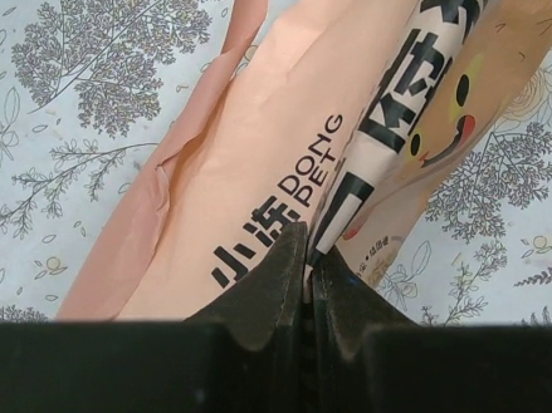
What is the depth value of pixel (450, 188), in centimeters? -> Estimated at 27.1 centimeters.
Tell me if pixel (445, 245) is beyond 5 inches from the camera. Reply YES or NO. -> YES
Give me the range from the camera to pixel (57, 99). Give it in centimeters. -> That's 28.5 centimeters.
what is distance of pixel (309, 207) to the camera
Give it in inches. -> It's about 6.0 inches away.
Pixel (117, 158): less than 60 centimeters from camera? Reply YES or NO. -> YES
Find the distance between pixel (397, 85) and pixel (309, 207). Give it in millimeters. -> I get 60 millimeters.
